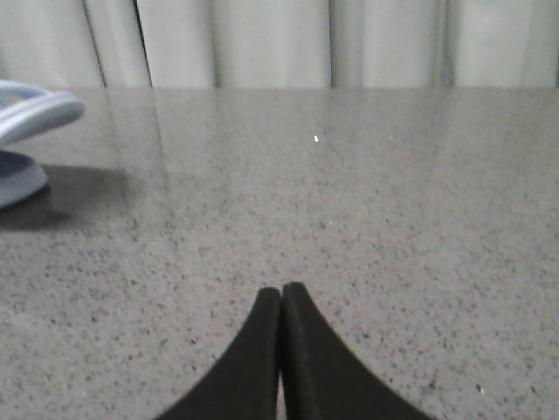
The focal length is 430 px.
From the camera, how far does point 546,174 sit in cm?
33.6

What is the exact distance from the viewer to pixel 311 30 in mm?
577

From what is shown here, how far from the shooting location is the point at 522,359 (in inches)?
7.18

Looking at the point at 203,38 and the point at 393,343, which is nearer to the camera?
the point at 393,343

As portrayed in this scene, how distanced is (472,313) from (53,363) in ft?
0.632

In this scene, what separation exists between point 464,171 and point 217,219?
200 mm

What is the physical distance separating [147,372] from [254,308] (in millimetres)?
109

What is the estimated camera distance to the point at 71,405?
6.69 inches

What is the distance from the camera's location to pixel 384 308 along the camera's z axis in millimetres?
212

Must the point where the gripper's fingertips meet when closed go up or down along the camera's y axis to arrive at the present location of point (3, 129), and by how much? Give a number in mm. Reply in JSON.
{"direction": "up", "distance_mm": 71}

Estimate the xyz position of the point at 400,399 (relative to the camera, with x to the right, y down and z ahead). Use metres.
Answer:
(0.018, 0.030, 0.065)

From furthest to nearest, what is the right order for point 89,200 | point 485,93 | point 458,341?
point 485,93 > point 89,200 > point 458,341

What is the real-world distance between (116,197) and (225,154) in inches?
4.28

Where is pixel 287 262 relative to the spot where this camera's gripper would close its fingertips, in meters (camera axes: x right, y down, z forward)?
(0.002, 0.003, 0.130)

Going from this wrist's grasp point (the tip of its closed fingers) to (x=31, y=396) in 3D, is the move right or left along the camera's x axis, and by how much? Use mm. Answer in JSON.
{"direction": "left", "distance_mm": 102}

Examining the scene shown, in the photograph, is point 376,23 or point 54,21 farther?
point 54,21

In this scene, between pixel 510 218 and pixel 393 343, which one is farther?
pixel 510 218

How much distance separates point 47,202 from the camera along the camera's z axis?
0.322m

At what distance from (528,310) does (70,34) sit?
660 millimetres

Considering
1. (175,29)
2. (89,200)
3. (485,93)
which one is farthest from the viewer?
(175,29)

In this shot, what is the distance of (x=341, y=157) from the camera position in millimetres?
380

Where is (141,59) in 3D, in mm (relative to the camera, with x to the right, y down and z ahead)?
(-206, -205, 626)

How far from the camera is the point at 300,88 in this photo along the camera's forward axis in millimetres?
600

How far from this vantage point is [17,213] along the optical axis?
310 mm

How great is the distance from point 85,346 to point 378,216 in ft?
0.618

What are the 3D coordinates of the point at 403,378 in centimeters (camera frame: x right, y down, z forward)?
(4.9, 7.2, 17.6)

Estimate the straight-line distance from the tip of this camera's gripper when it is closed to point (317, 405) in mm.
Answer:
54
